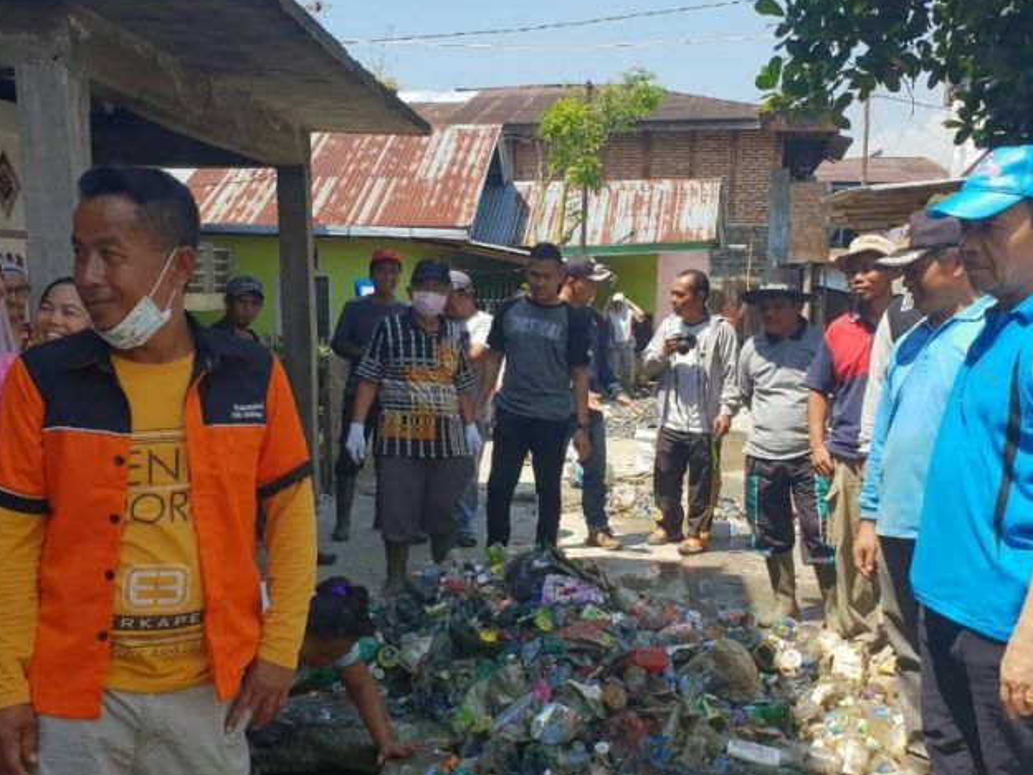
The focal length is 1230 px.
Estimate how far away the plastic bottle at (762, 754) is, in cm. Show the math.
Edges: (725, 747), (799, 763)
Actual size ≈ 29.5 cm
Apparent size = √((799 - 725)² + (763 - 747)²) = 76 px
Depth = focal length × actual size / apparent size = 1230 × 29.5 / 76 = 477.4 cm
